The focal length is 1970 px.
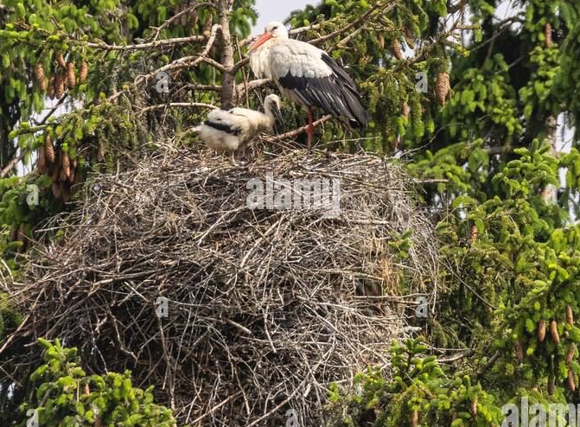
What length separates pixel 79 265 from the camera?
1371cm

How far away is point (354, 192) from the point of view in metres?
14.0

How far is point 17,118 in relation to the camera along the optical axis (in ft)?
60.7

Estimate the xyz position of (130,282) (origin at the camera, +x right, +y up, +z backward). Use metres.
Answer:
(-1.09, -0.47, -13.56)

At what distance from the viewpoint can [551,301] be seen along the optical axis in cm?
1264

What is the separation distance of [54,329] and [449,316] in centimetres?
309

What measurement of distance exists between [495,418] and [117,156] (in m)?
4.06

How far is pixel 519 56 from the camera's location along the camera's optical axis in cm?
1866

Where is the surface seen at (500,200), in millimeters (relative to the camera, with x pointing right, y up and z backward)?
(1644, 98, -15390)

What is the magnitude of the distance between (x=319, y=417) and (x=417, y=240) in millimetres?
1755

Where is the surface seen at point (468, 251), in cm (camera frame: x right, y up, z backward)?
(134, -28, -1480)

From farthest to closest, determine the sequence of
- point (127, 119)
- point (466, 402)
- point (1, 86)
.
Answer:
point (1, 86) > point (127, 119) > point (466, 402)

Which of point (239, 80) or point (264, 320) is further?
point (239, 80)

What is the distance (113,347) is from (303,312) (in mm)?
1385

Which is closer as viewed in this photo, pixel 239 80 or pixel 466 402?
pixel 466 402

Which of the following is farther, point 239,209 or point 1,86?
point 1,86

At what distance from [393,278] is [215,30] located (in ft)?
8.17

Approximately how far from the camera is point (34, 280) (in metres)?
14.1

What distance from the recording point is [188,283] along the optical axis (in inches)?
528

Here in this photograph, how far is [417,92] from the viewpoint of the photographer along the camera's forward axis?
15.7 meters

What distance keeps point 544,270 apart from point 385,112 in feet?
8.49

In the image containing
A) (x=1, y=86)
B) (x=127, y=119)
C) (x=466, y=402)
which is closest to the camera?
(x=466, y=402)

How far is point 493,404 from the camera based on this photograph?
1266cm
